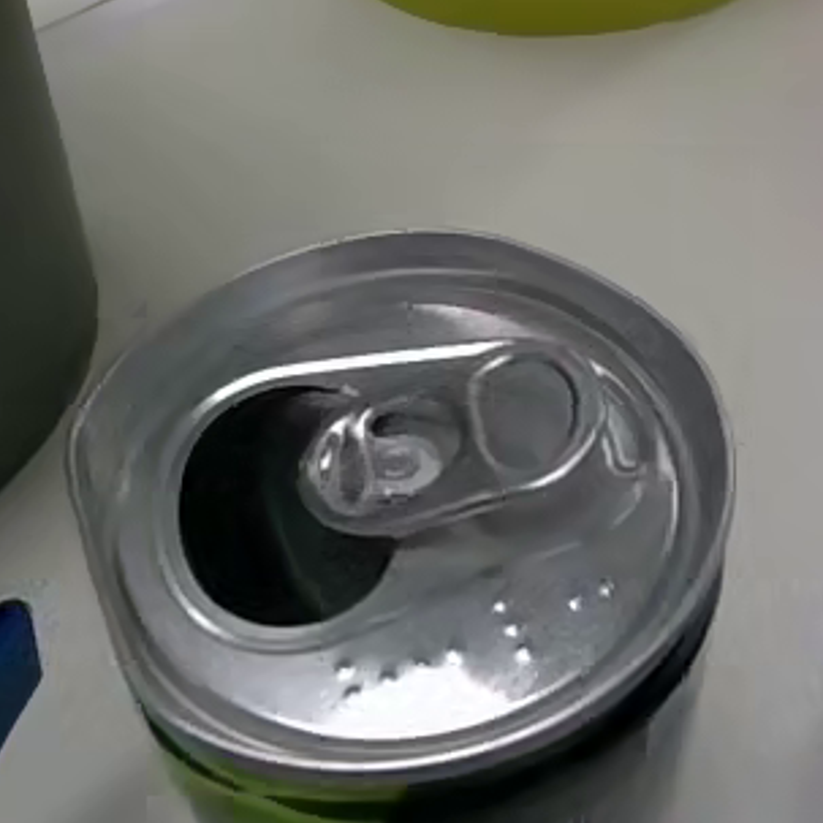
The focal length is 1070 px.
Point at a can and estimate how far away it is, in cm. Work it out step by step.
Pixel: (430, 609)
Edges: (185, 789), (729, 517)
Apparent span = √((729 - 185)² + (789 - 517)²) = 608 px
Physical span ≈ 4.5 cm
Depth = focal length · physical span / apparent span = 1070 · 4.5 / 608 = 7.9 cm
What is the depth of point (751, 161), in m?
0.278
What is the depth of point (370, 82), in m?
0.326
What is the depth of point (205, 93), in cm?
32.8
